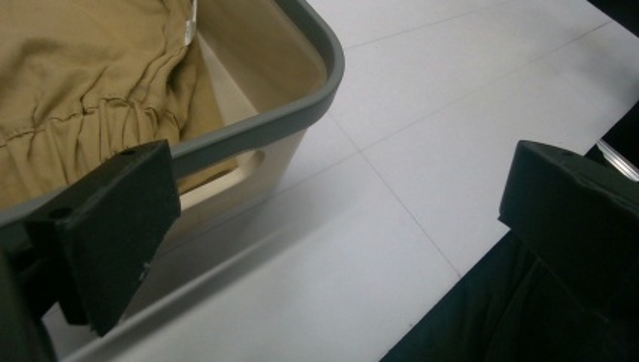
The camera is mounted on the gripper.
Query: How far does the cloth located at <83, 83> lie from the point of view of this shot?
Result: 149 mm
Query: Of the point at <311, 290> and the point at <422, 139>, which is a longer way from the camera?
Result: the point at <422, 139>
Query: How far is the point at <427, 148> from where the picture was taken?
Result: 257 mm
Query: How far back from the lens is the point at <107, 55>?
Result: 181 mm
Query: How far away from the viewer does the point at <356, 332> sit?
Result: 173 mm
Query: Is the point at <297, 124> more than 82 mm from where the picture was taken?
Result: yep
